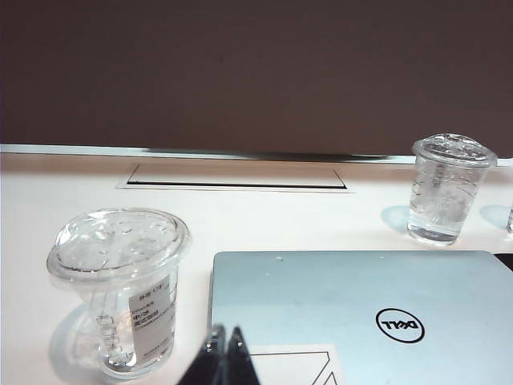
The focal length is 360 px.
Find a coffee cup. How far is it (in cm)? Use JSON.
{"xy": [121, 289], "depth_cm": 22.5}
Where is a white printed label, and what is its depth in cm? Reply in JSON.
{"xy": [153, 314], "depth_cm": 25.5}
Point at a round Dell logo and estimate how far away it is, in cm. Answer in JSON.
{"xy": [400, 326], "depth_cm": 31.5}
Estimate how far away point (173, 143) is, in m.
0.714
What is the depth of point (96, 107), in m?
0.669
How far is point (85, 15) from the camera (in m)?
0.595
